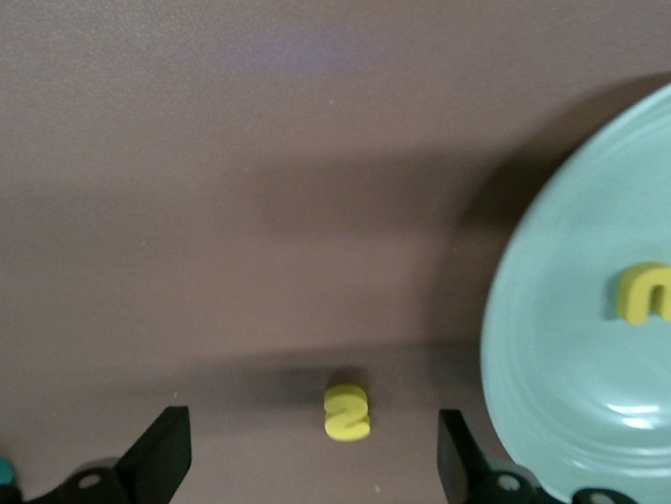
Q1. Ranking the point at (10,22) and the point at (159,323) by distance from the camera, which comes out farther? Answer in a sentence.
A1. The point at (159,323) is further.

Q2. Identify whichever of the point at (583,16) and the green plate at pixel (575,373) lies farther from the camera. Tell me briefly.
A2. Looks like the green plate at pixel (575,373).

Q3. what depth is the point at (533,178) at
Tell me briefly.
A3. Maybe 167 mm.

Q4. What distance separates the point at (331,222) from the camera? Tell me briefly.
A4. 173 mm from the camera.

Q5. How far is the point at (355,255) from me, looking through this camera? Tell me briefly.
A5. Depth: 177 mm.

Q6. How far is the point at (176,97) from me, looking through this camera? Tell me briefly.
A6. 159 mm, roughly.

